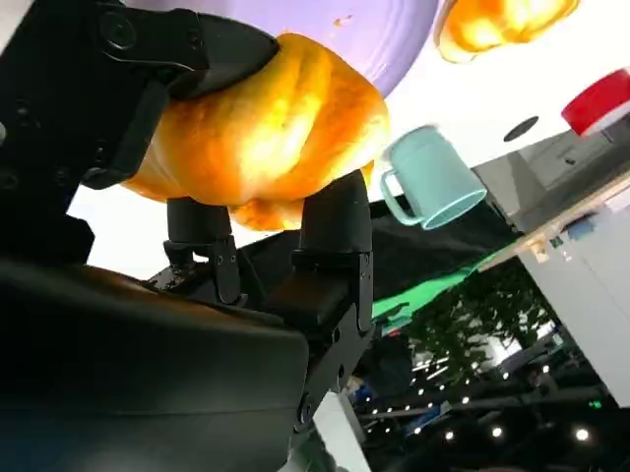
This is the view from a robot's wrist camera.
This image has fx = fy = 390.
(1) How far back from the lens is the surface at (425, 393)? A rough figure will do. Tell me briefly.
Solution: The surface at (425, 393) is at a depth of 5.2m.
(2) Tell me how far into the scene the surface at (391, 384) sits, measured from the camera. A rough figure will do. Use a full sentence.
Solution: From the viewpoint of this photo, the surface at (391, 384) is 3.0m away.
(3) In this photo, does the surface at (548, 427) lie less than 3m from the point the shot was taken from?
Solution: No.
(4) How far would I have to move to get from the surface at (496, 381) to the surface at (433, 180) in a straight line? A rough figure will do. Use a full sentence.
Solution: The real-world distance between the surface at (496, 381) and the surface at (433, 180) is approximately 5.4m.
(5) Which is more close to camera, the surface at (548, 274) or the surface at (433, 180)? Use a full sentence.
Solution: Of the surface at (548, 274) and the surface at (433, 180), the one in front from the camera's view is the surface at (433, 180).
(6) I'd like the distance from the camera to the surface at (496, 381). A rough figure will do. Answer in a sentence.
Solution: The camera's distance to the surface at (496, 381) comes out to 4.9m.
